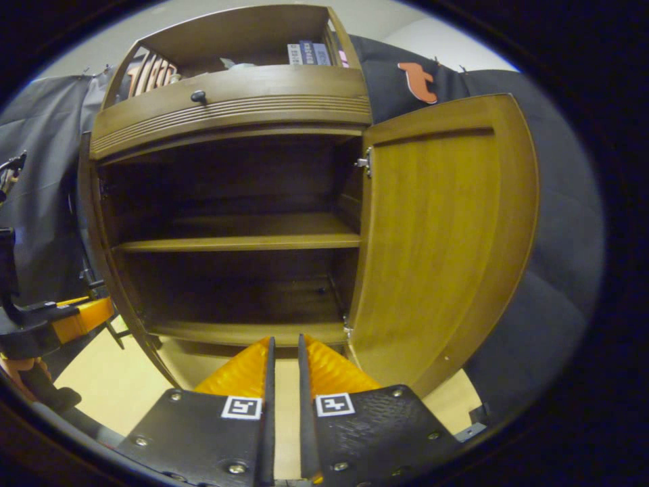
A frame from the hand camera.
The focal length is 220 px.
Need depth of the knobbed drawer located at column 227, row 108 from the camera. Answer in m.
0.27 m.

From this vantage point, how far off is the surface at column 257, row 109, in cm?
28 cm.

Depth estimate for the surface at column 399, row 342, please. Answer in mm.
262 mm.

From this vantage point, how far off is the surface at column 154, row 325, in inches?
16 in.

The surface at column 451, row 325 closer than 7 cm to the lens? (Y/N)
N.

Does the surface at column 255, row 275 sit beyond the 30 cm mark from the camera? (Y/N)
Y.

